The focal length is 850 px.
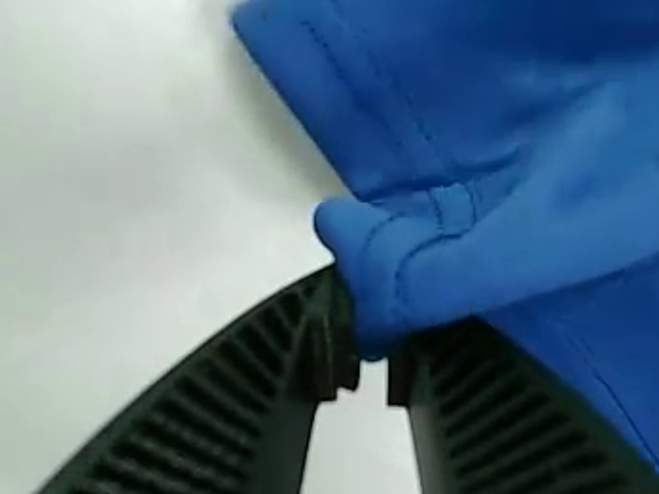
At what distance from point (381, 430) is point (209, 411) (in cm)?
12.3

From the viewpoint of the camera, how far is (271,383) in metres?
0.107

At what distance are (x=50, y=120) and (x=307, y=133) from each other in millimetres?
64

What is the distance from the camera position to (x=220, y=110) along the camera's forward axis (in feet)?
0.665

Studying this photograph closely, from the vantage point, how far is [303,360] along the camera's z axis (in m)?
0.116

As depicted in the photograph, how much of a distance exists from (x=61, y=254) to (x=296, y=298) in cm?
11.6

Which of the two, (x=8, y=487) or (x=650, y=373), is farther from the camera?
(x=8, y=487)

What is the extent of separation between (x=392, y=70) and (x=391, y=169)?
0.022 m

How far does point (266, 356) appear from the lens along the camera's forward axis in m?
0.113

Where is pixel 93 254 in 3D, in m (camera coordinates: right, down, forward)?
(-0.058, 0.002, 0.222)

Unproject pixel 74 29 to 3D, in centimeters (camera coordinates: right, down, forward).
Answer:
(-6.0, -5.2, 20.6)

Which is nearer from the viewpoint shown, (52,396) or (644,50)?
(644,50)

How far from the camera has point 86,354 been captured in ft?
0.757

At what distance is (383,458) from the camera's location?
0.221 m

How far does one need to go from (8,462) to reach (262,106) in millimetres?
122

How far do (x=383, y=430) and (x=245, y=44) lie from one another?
101mm

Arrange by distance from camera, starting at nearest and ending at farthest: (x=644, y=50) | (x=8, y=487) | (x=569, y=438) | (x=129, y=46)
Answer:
(x=569, y=438), (x=644, y=50), (x=129, y=46), (x=8, y=487)

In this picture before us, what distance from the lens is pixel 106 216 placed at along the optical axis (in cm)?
21.8

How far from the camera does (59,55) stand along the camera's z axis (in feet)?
0.683

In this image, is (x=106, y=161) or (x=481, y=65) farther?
(x=106, y=161)

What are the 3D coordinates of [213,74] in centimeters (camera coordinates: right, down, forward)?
(-2.7, -4.0, 20.1)

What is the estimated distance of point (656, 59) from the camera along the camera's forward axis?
0.170m

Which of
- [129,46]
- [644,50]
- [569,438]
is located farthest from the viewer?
[129,46]
